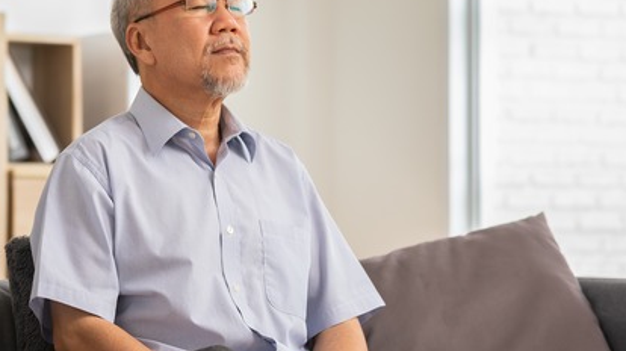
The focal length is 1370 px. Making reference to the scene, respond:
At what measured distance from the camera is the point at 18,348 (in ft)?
6.88

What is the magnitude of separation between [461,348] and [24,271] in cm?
80

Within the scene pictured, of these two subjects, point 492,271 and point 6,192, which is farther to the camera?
point 6,192

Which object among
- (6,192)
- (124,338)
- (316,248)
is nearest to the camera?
(124,338)

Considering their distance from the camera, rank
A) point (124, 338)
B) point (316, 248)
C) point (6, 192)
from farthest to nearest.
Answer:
point (6, 192)
point (316, 248)
point (124, 338)

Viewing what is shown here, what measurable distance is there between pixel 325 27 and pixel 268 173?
2.87 m

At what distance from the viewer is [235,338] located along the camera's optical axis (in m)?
2.11

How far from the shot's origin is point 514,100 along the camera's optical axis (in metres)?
4.61

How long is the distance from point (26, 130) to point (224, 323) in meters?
2.43

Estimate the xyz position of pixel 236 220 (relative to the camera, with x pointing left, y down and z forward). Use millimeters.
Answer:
(123, 72, 2215)

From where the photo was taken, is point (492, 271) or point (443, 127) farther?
point (443, 127)

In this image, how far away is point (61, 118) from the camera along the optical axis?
448cm

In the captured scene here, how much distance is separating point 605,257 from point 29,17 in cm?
210

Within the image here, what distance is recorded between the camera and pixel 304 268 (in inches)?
90.1

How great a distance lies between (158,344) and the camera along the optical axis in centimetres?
205

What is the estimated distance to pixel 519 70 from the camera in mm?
4603

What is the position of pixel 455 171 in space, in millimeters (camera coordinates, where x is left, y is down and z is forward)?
(-470, -12, 4571)

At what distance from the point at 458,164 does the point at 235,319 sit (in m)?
2.55

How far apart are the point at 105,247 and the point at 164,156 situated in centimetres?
23

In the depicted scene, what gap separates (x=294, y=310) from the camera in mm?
2247

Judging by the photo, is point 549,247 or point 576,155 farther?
point 576,155

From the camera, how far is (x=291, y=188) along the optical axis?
236 centimetres

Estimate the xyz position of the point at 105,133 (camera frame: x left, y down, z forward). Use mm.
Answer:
(332, -67, 2181)
